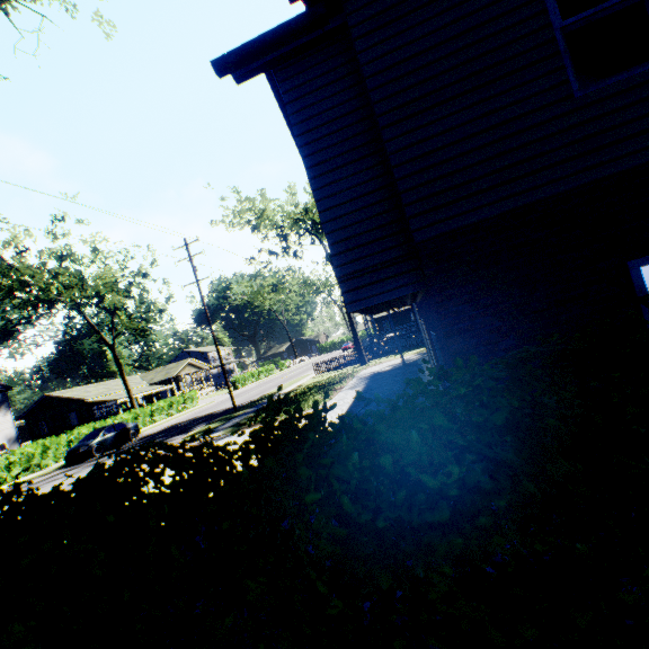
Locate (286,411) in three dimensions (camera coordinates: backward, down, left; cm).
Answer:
(-249, 61, 26)

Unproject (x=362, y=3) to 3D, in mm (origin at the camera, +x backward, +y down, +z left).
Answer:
(-4602, -3961, -473)

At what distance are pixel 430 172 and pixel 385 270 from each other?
135cm

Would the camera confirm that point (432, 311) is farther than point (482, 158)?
Yes

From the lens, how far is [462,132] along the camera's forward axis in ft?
14.3

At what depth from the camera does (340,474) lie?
135cm

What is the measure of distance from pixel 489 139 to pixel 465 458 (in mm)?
4197

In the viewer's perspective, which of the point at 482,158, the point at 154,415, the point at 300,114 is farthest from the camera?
the point at 154,415

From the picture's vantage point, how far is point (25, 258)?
35.0 metres

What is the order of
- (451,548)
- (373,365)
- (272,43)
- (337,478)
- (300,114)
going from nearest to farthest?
1. (451,548)
2. (337,478)
3. (272,43)
4. (300,114)
5. (373,365)

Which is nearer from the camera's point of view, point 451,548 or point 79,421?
point 451,548

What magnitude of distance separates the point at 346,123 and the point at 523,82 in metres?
2.22

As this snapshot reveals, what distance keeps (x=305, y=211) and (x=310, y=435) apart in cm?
3018

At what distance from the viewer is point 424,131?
14.6 feet

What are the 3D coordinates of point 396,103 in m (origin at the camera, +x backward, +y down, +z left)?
(-4.52, -2.72, -0.89)

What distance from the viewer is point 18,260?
3169cm

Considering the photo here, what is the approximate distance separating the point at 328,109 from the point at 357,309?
2879mm

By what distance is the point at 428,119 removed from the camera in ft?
14.6

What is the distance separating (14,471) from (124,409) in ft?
91.2

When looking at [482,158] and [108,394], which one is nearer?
[482,158]

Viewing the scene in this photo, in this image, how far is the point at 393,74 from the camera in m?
4.52

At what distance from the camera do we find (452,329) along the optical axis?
173 inches

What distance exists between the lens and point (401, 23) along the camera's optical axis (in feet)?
14.7
